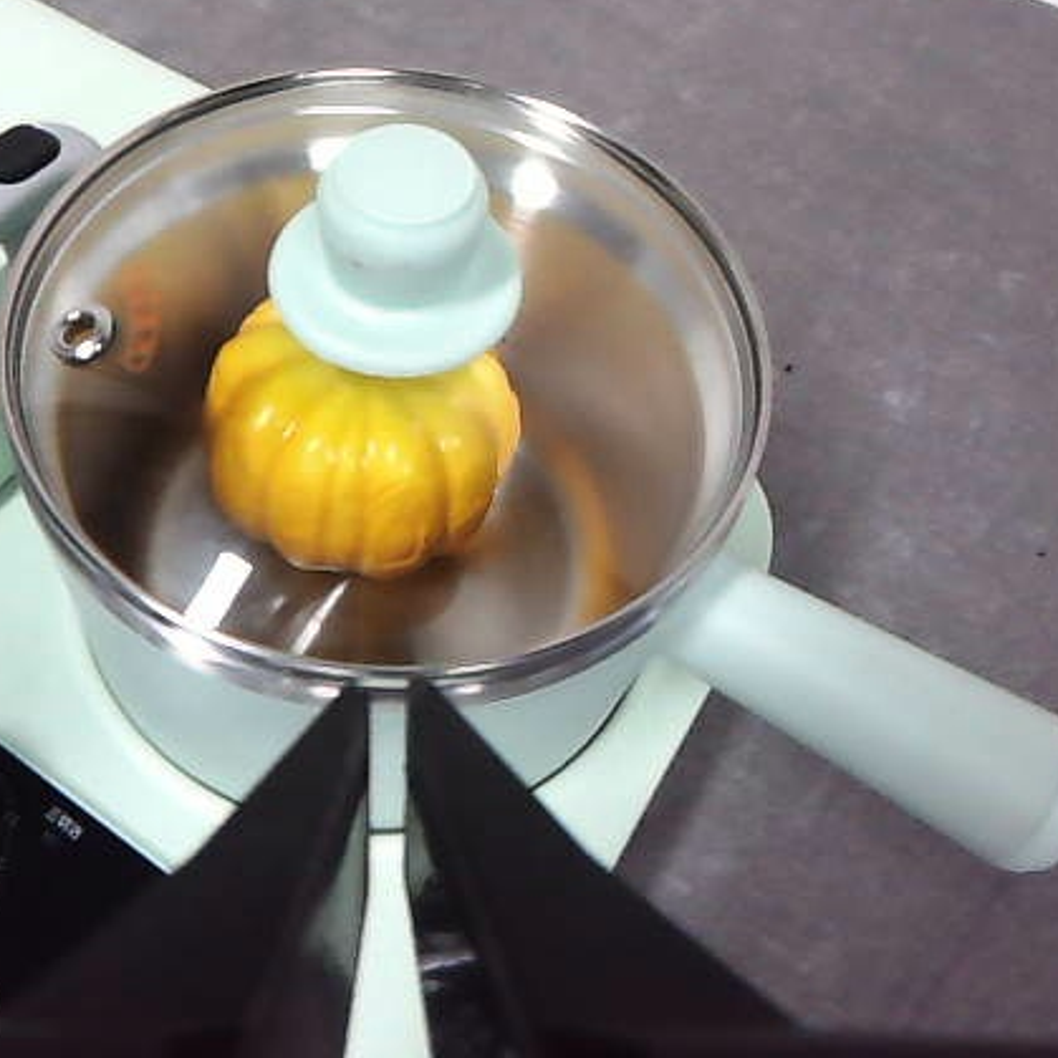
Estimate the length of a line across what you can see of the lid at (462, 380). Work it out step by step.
True size ≈ 15.1 cm
Endpoints: (7, 367), (764, 389)
Size in pixels = √((764 − 7)² + (389 − 367)²) = 757 px
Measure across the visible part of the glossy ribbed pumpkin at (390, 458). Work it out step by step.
True size ≈ 7.5 cm
Endpoints: (206, 415), (496, 484)
Size in pixels = √((496 − 206)² + (484 − 415)²) = 298 px
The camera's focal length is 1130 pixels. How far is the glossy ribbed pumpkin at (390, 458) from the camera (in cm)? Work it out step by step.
Distance = focal length × true size ÷ size in pixels = 1130 × 7.5 ÷ 298 = 28.4 cm
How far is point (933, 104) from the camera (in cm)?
51.4
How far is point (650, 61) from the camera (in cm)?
52.1
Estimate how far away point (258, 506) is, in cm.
28.1
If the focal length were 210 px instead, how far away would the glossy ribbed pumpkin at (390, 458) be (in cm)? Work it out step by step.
Distance = focal length × true size ÷ size in pixels = 210 × 7.5 ÷ 298 = 5.3 cm
